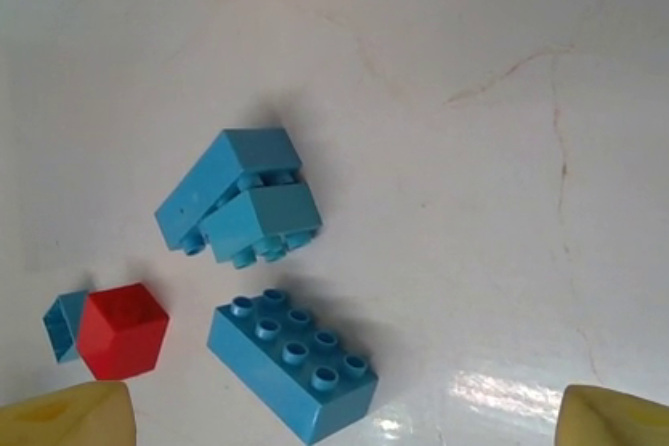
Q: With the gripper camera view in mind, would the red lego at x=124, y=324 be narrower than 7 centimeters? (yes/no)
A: yes
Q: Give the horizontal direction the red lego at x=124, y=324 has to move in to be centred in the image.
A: right
